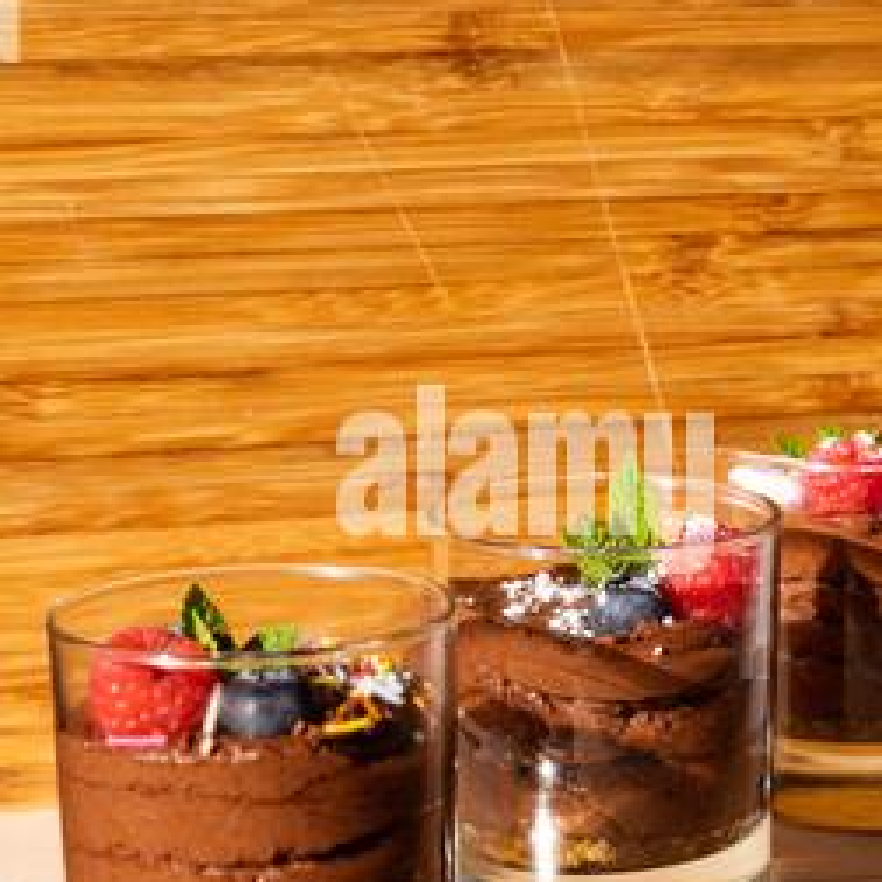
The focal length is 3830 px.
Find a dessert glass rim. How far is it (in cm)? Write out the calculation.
Position in the image: (253, 572)
Edges: (47, 617), (453, 603)
Span in the image = sqrt((453 - 47)**2 + (617 - 603)**2) = 406 px
Real span ~ 7.5 cm
Distance from the camera = focal length * real span / span in the image = 3830 * 7.5 / 406 = 70.8 cm
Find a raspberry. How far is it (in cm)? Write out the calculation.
Position in the image: (148, 687)
Edges: (89, 694), (215, 677)
Span in the image = sqrt((215 - 89)**2 + (694 - 677)**2) = 127 px
Real span ~ 2.2 cm
Distance from the camera = focal length * real span / span in the image = 3830 * 2.2 / 127 = 66.3 cm
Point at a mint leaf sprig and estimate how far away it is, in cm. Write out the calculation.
Position in the image: (617, 530)
Edges: (593, 586), (642, 477)
Span in the image = sqrt((642 - 593)**2 + (586 - 477)**2) = 120 px
Real span ~ 2.4 cm
Distance from the camera = focal length * real span / span in the image = 3830 * 2.4 / 120 = 76.6 cm
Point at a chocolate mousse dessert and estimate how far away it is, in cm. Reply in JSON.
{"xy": [610, 715], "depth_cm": 73.4}
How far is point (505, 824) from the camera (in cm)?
74.5
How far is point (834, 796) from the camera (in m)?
0.82
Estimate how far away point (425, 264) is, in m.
0.84
